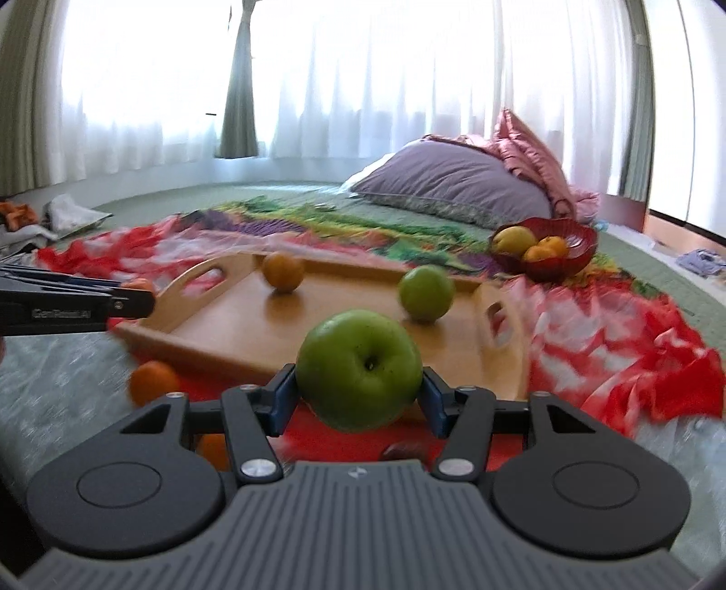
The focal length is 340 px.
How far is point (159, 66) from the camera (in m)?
1.095
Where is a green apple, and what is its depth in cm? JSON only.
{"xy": [359, 369], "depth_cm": 11.3}
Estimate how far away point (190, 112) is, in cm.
138.8
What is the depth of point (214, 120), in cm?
159.0
